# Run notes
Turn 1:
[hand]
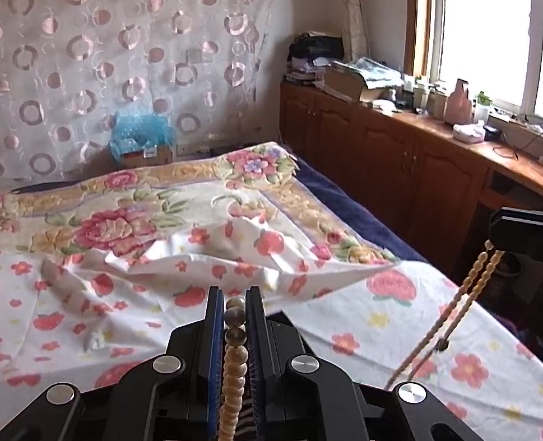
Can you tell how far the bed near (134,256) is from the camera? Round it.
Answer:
approx. 3 ft
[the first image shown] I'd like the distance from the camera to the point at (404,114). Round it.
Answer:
approx. 5 ft
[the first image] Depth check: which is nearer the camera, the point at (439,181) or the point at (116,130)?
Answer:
the point at (439,181)
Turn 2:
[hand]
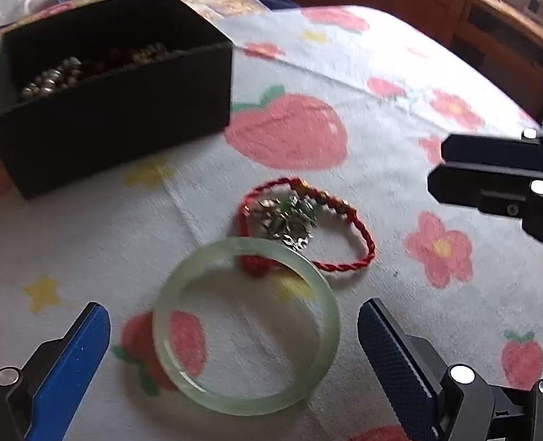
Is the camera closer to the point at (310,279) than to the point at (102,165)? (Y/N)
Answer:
Y
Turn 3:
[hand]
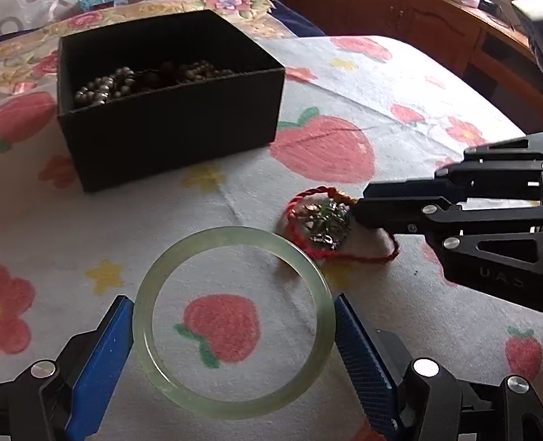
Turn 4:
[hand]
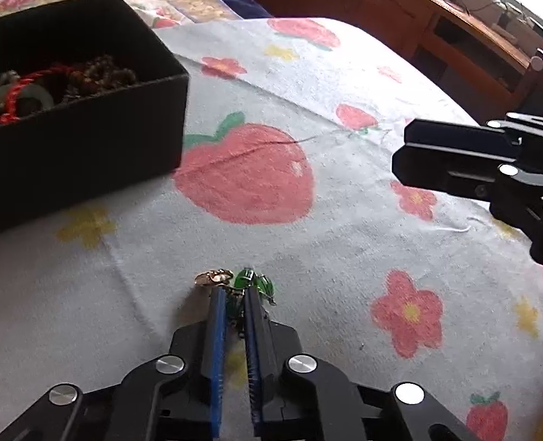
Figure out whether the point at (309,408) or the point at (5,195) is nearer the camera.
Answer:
the point at (309,408)
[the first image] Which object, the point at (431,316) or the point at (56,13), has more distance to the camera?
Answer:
the point at (56,13)
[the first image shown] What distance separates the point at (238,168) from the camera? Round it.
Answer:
approx. 5 ft
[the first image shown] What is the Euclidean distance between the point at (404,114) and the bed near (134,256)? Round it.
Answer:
approx. 5 ft
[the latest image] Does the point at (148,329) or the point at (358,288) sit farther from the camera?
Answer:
the point at (358,288)
